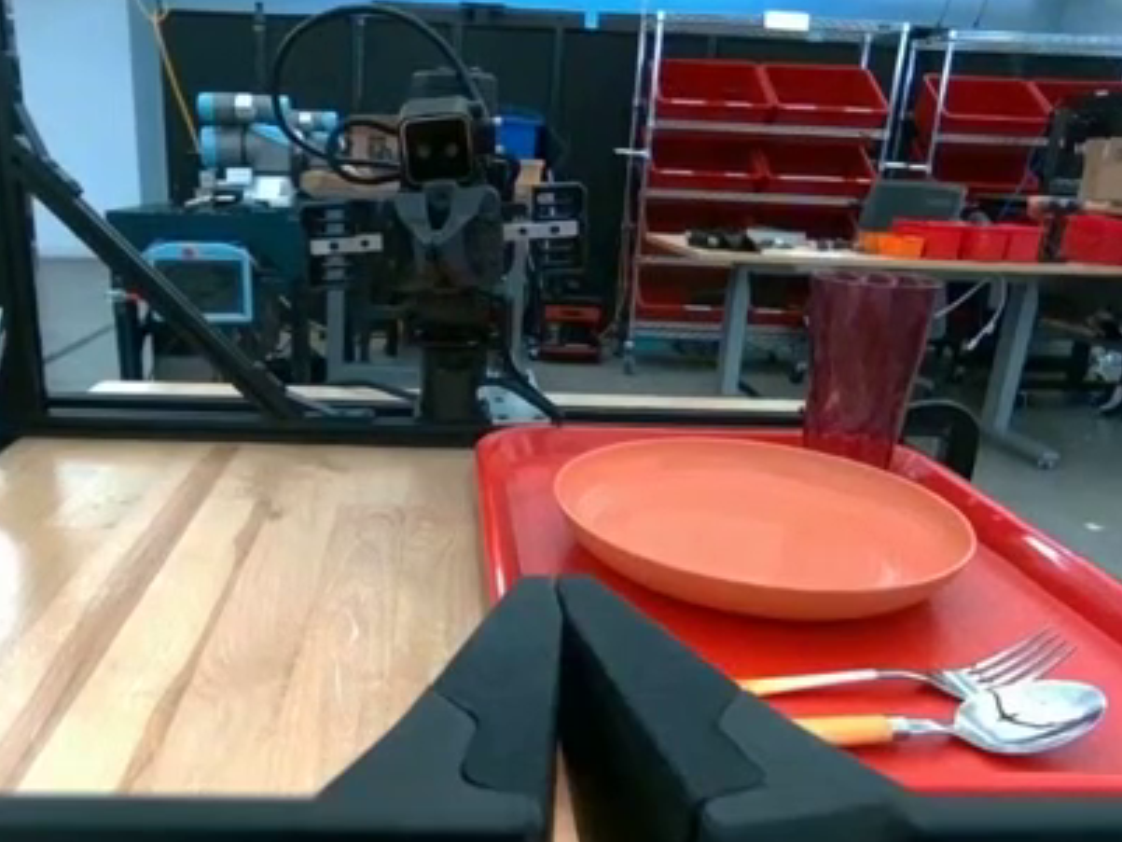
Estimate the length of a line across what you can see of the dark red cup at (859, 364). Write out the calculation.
True size: about 7.0 cm
Edge pixels: (813, 357), (915, 374)
Size in pixels = sqrt((915 - 813)^2 + (374 - 357)^2) = 103 px
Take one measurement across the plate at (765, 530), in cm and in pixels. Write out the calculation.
True size: about 22.8 cm
Edge pixels: (558, 501), (968, 559)
Size in pixels = sqrt((968 - 558)^2 + (559 - 501)^2) = 414 px
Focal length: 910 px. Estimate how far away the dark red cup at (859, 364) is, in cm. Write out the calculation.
Depth = focal length * true size / size in pixels = 910 * 7.0 / 103 = 61.8 cm
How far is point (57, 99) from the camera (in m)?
4.518
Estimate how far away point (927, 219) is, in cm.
351.0
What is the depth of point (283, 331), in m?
2.764
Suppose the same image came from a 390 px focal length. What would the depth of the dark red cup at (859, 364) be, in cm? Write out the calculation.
Depth = focal length * true size / size in pixels = 390 * 7.0 / 103 = 26.5 cm
